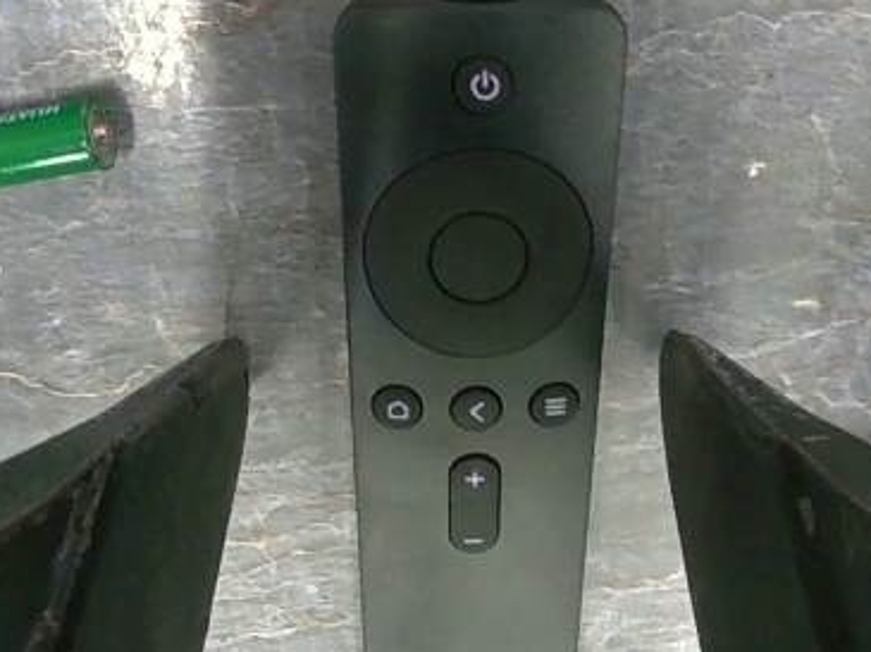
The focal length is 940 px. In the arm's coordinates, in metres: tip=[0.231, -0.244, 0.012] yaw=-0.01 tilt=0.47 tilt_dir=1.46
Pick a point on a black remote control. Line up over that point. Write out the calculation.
Black remote control: pixel (478, 99)
Spot straight below the gripper: (448, 368)
Gap right in the picture ≈ 0.005 m
Gap up in the picture ≈ 0.046 m
Picture right, in the arm's axes = (cos(yaw), sin(yaw)) = (cos(-0.01), sin(-0.01)) = (1.000, -0.010)
Picture up, in the arm's axes = (-sin(yaw), cos(yaw)) = (0.010, 1.000)
Move = gap right × picture right + gap up × picture up = 0.005 × (1.000, -0.010) + 0.046 × (0.010, 1.000) = (0.005, 0.046) m
New position = tip + move = (0.231, -0.244) + (0.005, 0.046) = (0.236, -0.198) m
Length of the move = √(0.005² + 0.046²) = 0.046 m
Lined up already (within 0.02 m)? 0.046 ≥ 0.02, so no
